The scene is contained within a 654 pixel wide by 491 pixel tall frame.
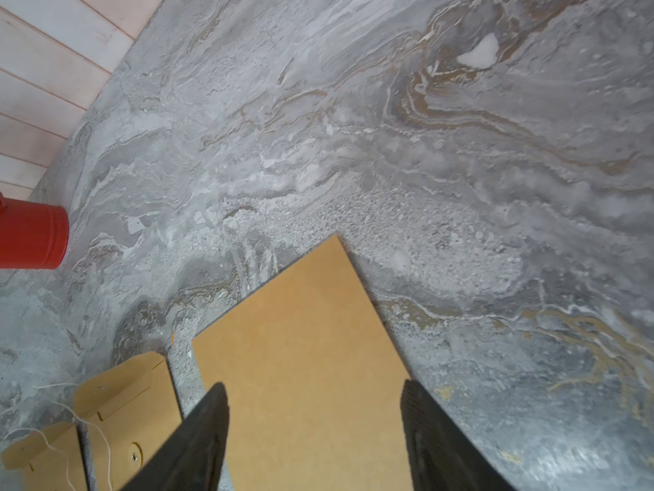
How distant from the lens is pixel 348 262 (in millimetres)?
195

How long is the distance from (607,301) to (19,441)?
1.991 feet

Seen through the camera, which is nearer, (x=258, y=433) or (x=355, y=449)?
(x=355, y=449)

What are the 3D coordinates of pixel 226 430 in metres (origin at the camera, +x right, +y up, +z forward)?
(-0.035, -0.059, 0.093)

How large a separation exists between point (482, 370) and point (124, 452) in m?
0.367

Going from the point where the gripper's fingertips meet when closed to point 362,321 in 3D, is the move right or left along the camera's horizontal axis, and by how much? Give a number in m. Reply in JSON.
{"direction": "right", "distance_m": 0.026}

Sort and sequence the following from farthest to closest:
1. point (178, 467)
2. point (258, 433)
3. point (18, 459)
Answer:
point (18, 459)
point (258, 433)
point (178, 467)

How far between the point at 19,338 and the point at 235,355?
509 mm

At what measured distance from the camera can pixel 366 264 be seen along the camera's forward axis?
0.635 ft

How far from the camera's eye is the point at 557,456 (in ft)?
0.465

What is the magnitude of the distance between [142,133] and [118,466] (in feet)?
1.181

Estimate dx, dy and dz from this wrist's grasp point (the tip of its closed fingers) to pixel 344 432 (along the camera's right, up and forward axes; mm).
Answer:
(14, -69, 92)

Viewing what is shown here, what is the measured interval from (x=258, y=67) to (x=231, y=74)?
0.034 metres

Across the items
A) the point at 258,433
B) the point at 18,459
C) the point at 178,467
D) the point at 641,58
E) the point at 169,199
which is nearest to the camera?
the point at 178,467

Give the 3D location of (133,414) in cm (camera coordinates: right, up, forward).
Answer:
(-21.0, -17.1, 29.1)

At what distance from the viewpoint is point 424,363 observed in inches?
6.76

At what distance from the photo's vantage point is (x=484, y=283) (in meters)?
0.161

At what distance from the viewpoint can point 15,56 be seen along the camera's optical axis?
1.140 ft

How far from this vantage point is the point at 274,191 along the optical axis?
23.5 centimetres

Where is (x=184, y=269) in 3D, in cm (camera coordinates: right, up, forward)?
(-14.7, -2.3, 27.7)

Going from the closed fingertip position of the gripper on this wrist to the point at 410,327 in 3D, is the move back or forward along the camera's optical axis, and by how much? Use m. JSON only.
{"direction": "forward", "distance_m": 0.081}

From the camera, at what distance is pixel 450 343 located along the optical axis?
0.166m

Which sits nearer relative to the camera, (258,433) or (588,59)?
(588,59)

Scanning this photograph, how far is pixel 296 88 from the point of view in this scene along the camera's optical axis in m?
0.233

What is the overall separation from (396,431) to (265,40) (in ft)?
1.037

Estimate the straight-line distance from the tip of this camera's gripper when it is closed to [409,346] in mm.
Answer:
98

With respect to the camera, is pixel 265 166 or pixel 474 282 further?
pixel 265 166
